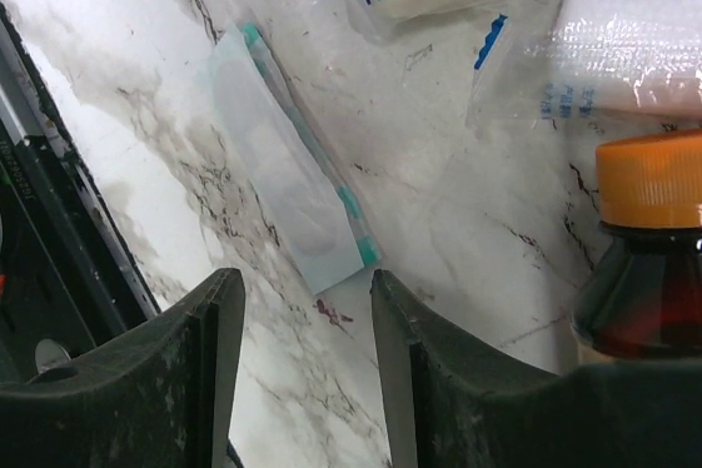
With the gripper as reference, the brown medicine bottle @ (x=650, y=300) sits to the right.
